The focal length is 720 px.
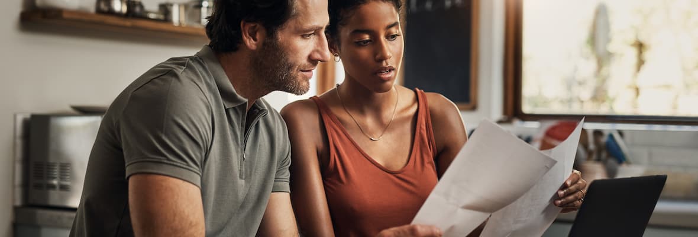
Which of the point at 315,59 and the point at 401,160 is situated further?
the point at 401,160

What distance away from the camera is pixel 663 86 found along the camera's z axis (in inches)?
142

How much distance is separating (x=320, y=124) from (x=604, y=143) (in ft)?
7.57

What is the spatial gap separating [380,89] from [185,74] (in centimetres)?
41

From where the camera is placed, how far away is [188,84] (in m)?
0.98

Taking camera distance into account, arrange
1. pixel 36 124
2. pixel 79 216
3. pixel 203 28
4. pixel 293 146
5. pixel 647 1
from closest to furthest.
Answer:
1. pixel 79 216
2. pixel 293 146
3. pixel 36 124
4. pixel 203 28
5. pixel 647 1

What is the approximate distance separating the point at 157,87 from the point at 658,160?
289cm

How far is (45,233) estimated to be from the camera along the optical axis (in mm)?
2543

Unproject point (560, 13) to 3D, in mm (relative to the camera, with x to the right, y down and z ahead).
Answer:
(1149, -567, 3918)

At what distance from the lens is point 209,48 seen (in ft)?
3.70

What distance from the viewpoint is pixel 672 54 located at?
11.8ft

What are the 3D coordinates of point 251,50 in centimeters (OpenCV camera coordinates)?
(-15, -10, 111)

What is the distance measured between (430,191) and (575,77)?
285 cm

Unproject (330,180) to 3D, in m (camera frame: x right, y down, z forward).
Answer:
(-0.03, 0.11, 1.27)

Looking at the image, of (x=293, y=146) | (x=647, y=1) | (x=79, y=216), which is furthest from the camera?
(x=647, y=1)

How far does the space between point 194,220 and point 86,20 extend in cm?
190

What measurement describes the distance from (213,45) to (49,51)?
68.5 inches

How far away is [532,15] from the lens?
4008 mm

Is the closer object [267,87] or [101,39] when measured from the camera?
[267,87]

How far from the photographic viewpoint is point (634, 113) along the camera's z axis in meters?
3.70

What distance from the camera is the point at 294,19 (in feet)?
3.60

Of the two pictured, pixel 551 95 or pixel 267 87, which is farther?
pixel 551 95

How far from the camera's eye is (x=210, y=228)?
1.06 metres
